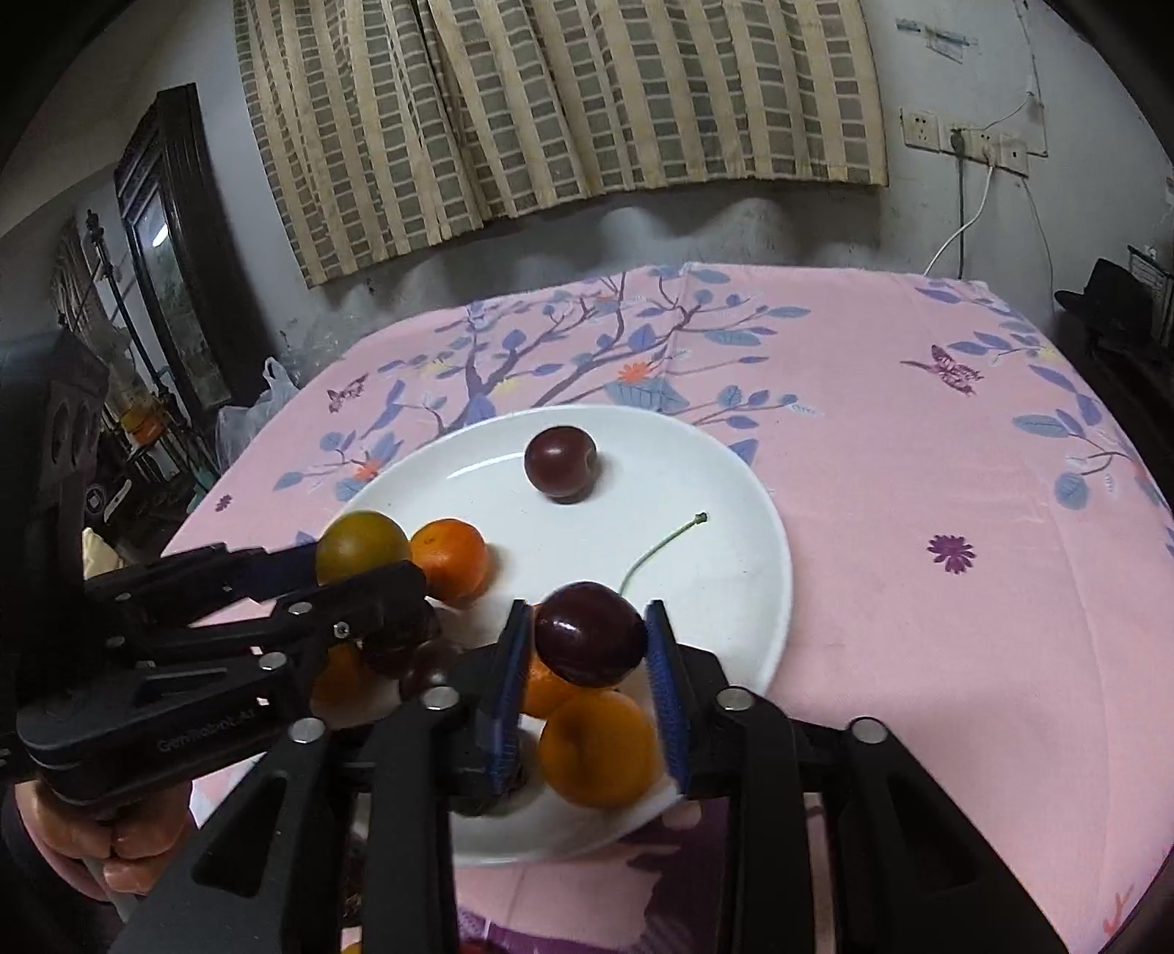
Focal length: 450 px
Depth reading at the pink cloth near 918,456? (in m)
Answer:
That's 0.219 meters.
The glossy dark cherry near 589,633: how wide? (in m)
Answer:
I'd estimate 0.026 meters.
I want to know how far the glossy dark cherry near 589,633 is from the camera. (in m)
Answer:
0.104 meters.
Taking depth into account, what's the distance between the lone dark red plum near 560,456 and the pink cloth near 918,456? (in m)
Answer:
I'd say 0.214 meters.
